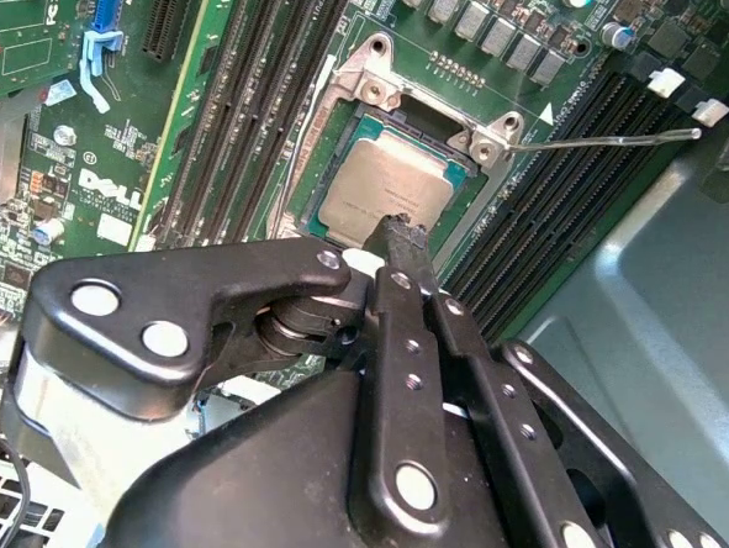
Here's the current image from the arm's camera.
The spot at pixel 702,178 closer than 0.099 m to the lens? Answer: nope
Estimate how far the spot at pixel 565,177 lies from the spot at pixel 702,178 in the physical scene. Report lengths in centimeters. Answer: roughly 4.9 cm
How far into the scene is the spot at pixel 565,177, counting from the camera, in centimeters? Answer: It's roughly 19.2 cm from the lens.
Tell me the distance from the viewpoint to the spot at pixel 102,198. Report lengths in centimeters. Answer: 20.3 cm or so.
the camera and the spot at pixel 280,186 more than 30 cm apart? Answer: nope
